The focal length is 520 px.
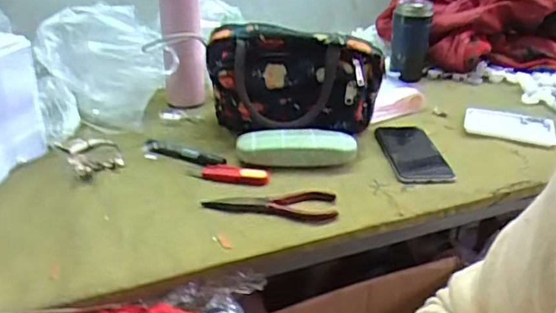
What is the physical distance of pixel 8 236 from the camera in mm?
554

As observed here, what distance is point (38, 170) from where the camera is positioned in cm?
69.5

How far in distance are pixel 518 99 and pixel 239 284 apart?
67.7cm

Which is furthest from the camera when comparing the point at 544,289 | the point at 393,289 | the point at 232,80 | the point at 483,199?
the point at 393,289

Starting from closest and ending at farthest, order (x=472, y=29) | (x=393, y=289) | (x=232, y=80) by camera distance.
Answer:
(x=232, y=80)
(x=393, y=289)
(x=472, y=29)

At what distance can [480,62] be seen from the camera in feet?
3.52

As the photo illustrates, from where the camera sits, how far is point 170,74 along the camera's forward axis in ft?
2.85

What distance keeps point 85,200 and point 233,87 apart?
257mm

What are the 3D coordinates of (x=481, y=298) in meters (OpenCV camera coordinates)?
(0.137, 0.095, 0.349)

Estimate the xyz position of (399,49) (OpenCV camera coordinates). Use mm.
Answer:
(240, -210, 1029)

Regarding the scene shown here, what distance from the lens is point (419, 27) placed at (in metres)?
1.04

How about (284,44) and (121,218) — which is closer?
(121,218)

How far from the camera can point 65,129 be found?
2.432ft

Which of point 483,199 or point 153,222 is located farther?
point 483,199

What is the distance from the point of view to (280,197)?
621mm

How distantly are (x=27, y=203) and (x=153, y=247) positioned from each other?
19.1 centimetres

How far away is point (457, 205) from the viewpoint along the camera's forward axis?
628 mm

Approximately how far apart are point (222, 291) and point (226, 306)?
0.02m

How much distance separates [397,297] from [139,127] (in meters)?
0.54

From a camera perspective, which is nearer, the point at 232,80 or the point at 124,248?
the point at 124,248

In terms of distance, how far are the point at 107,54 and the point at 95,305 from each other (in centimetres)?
47.0

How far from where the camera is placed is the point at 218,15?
41.22 inches

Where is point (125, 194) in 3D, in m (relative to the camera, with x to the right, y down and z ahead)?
(-0.185, 0.046, 0.633)
